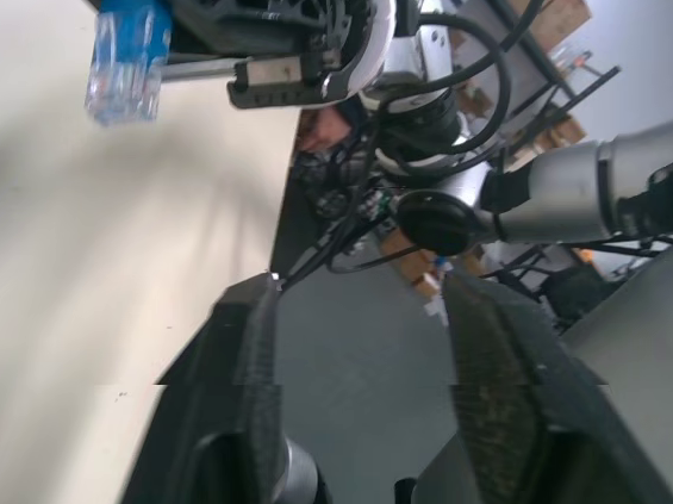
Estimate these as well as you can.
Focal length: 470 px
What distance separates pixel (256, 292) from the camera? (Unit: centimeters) About 9 cm.
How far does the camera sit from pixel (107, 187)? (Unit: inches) About 10 in.
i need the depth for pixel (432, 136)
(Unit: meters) About 0.30 m.
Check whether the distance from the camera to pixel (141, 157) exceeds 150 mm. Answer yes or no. Yes.
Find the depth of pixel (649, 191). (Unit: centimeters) About 28 cm.
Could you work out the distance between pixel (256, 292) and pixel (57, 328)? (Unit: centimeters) About 15 cm.
